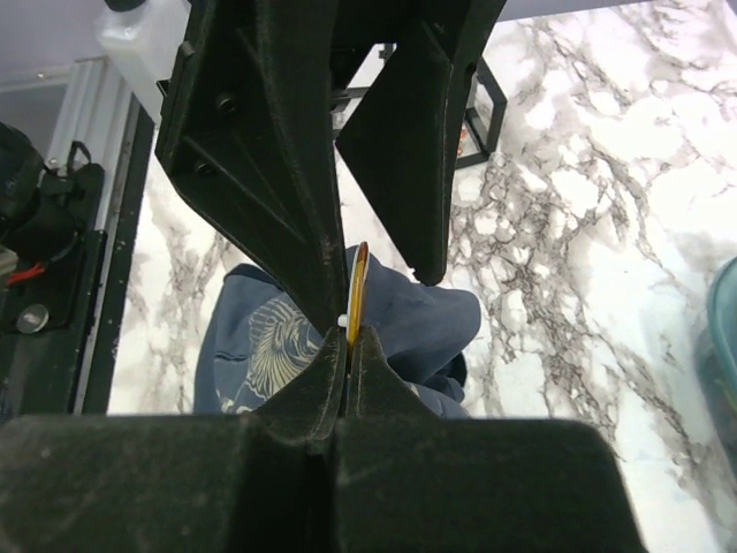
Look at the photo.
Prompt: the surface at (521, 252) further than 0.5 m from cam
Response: no

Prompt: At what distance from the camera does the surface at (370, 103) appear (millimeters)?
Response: 178 mm

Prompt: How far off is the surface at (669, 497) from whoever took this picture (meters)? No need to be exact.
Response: 0.33 m

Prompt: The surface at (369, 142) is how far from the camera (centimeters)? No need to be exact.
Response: 18 cm

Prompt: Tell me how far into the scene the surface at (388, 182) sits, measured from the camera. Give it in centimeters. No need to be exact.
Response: 18 cm

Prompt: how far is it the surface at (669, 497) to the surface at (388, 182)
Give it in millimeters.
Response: 323 mm

